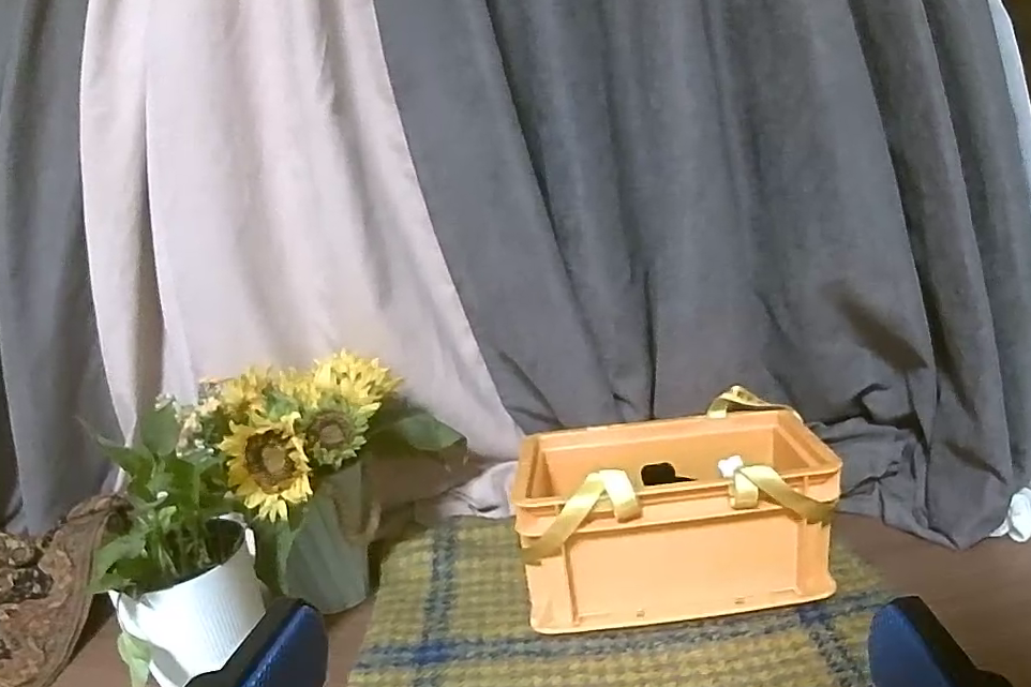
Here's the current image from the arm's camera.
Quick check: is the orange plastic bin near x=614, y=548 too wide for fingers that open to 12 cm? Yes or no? yes
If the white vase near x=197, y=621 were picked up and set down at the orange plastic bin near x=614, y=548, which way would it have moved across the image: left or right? right
